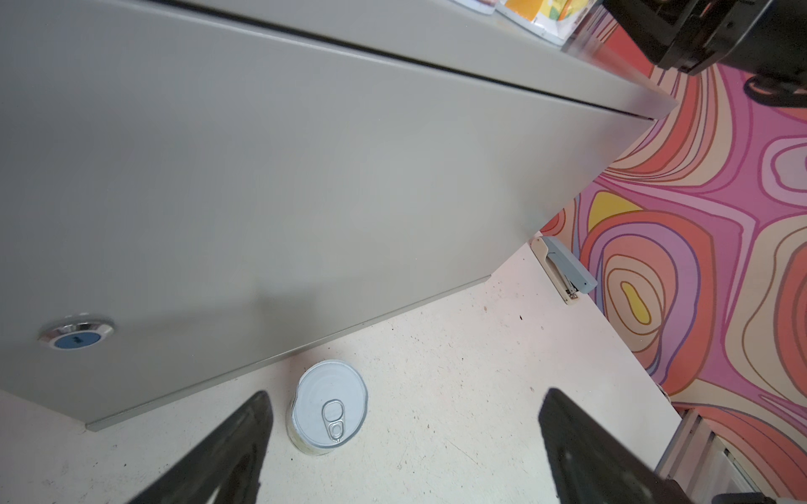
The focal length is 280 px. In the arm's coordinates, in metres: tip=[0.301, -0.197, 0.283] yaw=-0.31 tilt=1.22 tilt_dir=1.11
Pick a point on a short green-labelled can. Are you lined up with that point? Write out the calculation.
Short green-labelled can: pixel (329, 405)
Going straight down, the gripper lands at: (296, 480)
Offset right in the picture ≈ 0.010 m
Offset up in the picture ≈ 0.050 m
Picture right, in the arm's axes = (cos(yaw), sin(yaw)) = (cos(-0.31), sin(-0.31)) = (0.952, -0.305)
Picture up, in the arm's axes = (-sin(yaw), cos(yaw)) = (0.305, 0.952)
Move = offset right * picture right + offset up * picture up = 0.010 * (0.952, -0.305) + 0.050 * (0.305, 0.952) = (0.025, 0.045) m
New position = tip + move = (0.301, -0.197) + (0.025, 0.045) = (0.326, -0.152) m
Length of the move = sqrt(0.025^2 + 0.045^2) = 0.051 m
Lined up (within 0.02 m)? 0.051 >= 0.02, so no
